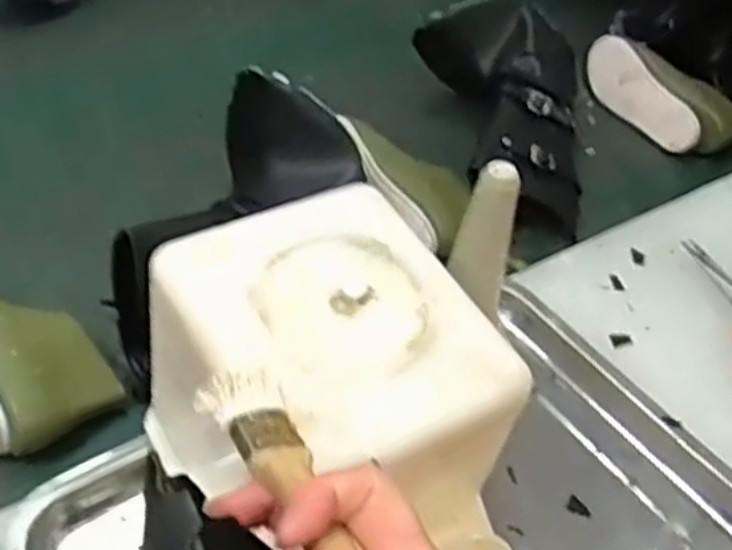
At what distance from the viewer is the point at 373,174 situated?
729mm

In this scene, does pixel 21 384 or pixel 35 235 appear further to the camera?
pixel 35 235

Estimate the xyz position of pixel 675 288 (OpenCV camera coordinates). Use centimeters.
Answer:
(24.9, 1.1, 68.4)

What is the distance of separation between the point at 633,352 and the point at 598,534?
0.160 m

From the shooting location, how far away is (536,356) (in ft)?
1.996

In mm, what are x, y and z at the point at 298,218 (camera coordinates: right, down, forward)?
(-33, -27, 416)

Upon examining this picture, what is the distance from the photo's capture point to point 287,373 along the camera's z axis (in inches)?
14.51

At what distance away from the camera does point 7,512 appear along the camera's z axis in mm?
494

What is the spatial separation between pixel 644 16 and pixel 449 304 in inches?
30.44

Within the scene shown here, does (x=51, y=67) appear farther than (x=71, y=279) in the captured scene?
Yes

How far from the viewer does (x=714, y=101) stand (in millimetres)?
925

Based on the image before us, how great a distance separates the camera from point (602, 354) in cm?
63.0

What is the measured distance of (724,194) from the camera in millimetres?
790

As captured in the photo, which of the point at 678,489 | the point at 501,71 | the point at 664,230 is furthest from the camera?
the point at 501,71

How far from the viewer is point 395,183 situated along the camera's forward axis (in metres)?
0.733

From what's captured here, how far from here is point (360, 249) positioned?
415mm

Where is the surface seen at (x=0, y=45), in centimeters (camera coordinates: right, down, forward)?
(-40.3, -25.3, 96.6)

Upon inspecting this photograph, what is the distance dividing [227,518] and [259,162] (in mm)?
473

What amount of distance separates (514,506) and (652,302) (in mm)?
234

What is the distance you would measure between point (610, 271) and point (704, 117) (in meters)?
0.316

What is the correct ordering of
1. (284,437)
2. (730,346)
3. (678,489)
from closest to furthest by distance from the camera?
1. (284,437)
2. (678,489)
3. (730,346)

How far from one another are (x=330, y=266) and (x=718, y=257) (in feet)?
1.476
